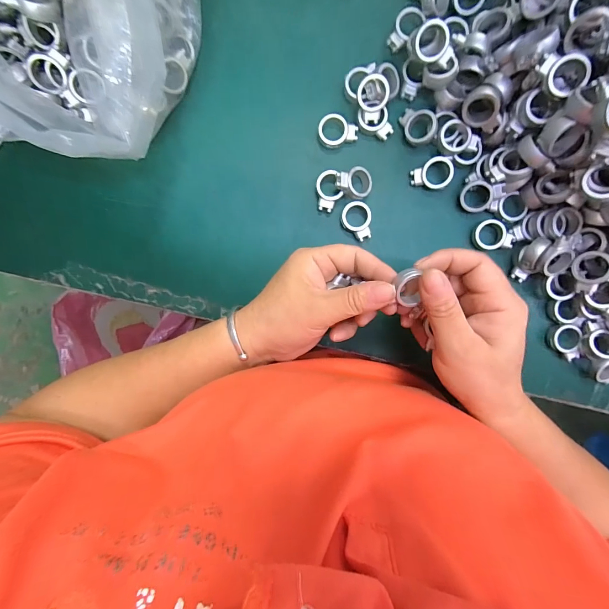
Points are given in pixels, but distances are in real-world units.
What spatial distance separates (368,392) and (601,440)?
107.2 cm

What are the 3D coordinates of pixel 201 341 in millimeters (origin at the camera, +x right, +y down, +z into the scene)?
(-75, 27, 230)

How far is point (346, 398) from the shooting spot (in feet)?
0.69

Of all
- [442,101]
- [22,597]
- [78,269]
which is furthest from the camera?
[78,269]

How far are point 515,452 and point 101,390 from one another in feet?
0.93

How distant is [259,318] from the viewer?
0.22 meters

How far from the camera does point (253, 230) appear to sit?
287 millimetres

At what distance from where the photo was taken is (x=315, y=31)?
272 millimetres

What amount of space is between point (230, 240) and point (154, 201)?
0.253 ft

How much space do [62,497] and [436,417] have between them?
0.678ft

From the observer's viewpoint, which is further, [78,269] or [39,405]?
[78,269]

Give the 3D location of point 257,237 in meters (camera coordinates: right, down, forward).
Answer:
(-0.043, -0.061, 0.288)

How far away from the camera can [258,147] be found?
281mm

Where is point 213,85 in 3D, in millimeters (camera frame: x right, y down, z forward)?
(-80, -192, 276)

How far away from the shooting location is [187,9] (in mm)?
259

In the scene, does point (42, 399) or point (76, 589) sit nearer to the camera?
point (76, 589)

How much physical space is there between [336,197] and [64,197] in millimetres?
250

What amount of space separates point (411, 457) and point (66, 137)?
0.32 metres

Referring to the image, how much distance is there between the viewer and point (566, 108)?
216 millimetres

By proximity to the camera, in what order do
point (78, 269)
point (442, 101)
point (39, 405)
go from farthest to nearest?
point (78, 269)
point (442, 101)
point (39, 405)

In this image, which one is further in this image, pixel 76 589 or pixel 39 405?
pixel 39 405

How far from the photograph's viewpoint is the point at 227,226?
286 mm

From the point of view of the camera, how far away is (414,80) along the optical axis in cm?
26.8
